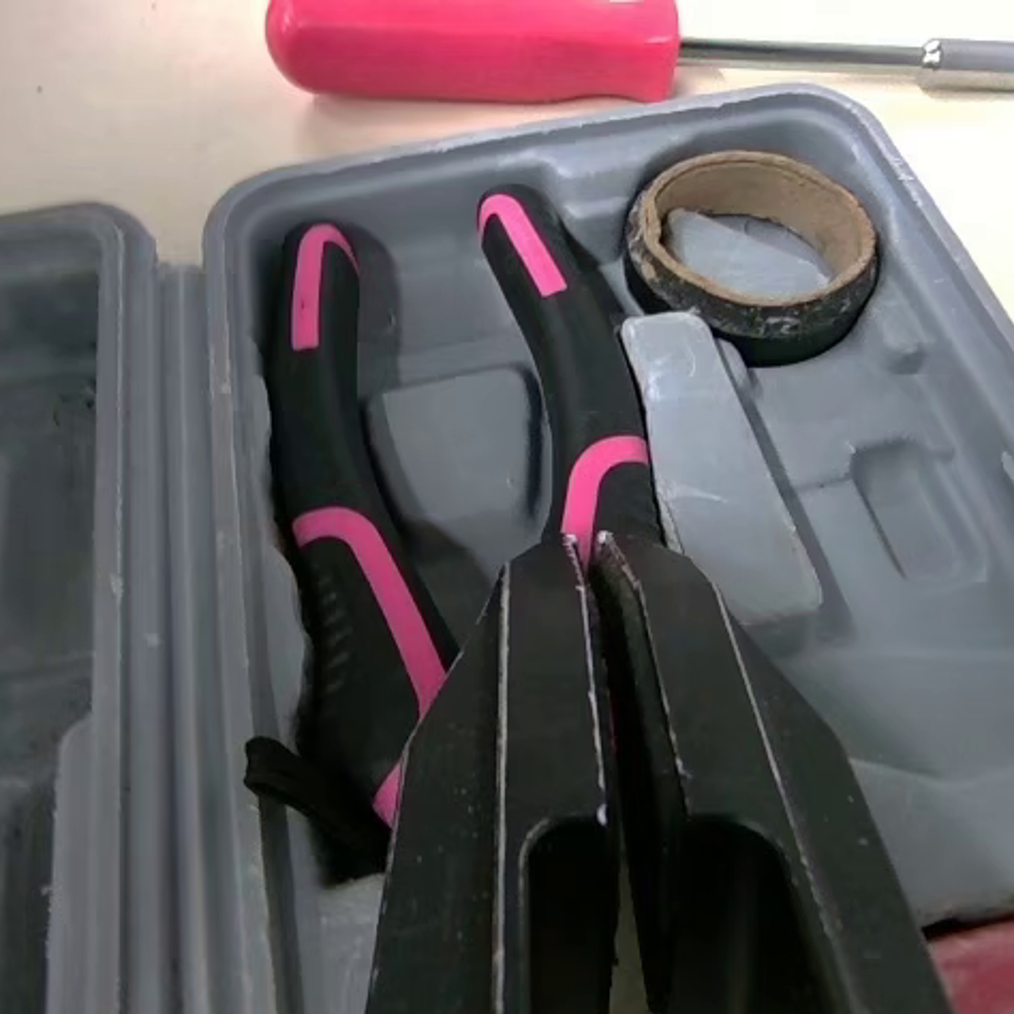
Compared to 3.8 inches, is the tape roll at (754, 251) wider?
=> no
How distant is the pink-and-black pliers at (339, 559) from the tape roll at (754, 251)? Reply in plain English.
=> It's about 3.3 inches.
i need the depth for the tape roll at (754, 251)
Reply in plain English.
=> 5.3 inches or so.
